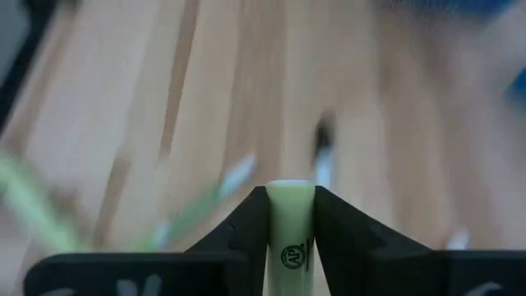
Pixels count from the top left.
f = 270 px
How far does the pale green marker at (289, 218) sit from the gripper fingertips? Use cm.

around 1.8 cm

